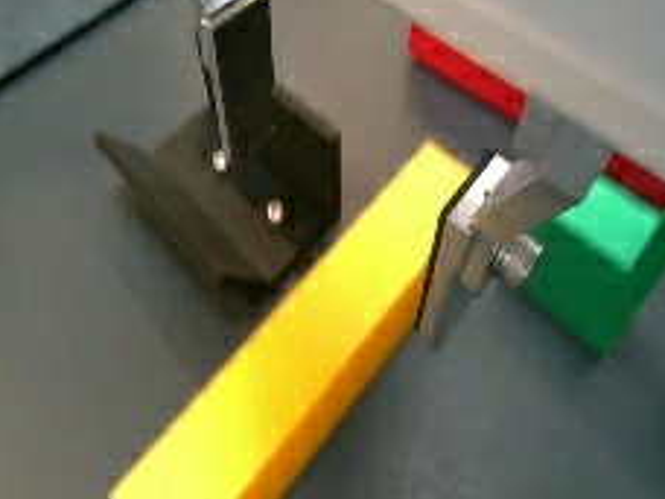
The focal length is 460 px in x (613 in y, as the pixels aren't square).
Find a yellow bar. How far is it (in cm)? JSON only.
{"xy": [202, 488], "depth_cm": 17.3}
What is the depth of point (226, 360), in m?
0.238
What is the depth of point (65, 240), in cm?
28.2
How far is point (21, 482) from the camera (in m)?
0.217
